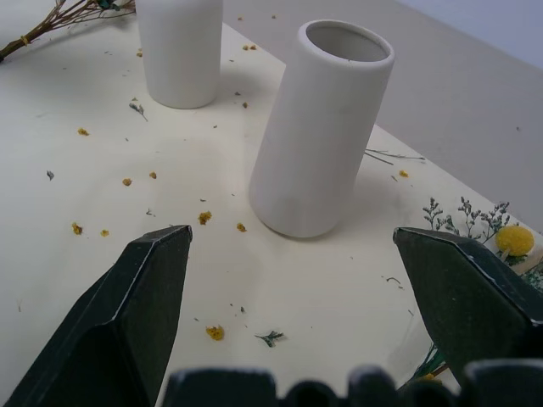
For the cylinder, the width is 6.4 cm.
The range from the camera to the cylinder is 19.5 cm.
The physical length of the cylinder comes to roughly 14.7 cm.
